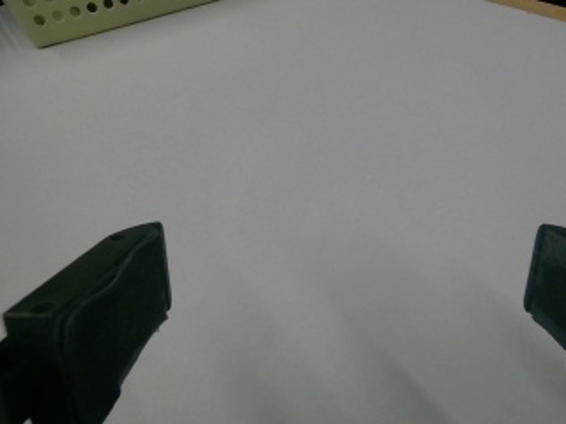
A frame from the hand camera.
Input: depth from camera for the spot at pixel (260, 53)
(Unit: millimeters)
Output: 321
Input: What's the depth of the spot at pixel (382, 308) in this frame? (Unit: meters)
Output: 0.148
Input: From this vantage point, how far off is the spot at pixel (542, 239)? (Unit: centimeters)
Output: 8.2
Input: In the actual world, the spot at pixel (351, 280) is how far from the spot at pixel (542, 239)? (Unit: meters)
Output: 0.085
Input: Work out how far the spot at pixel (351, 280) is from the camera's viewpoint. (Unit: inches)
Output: 6.3
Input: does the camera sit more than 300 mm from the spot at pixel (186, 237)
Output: no
